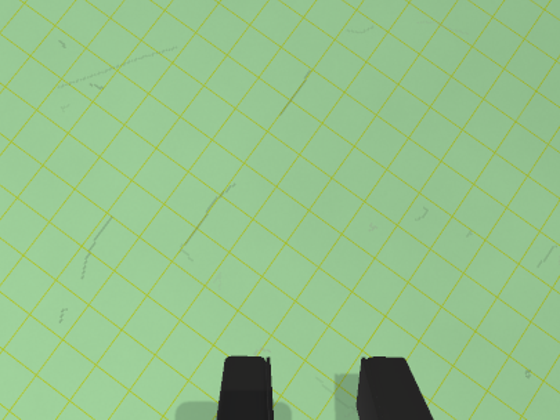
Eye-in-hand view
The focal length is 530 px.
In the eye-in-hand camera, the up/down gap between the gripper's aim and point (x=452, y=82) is 5.2 cm up.
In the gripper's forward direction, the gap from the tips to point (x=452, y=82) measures 6.8 cm.
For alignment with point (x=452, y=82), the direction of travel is right.
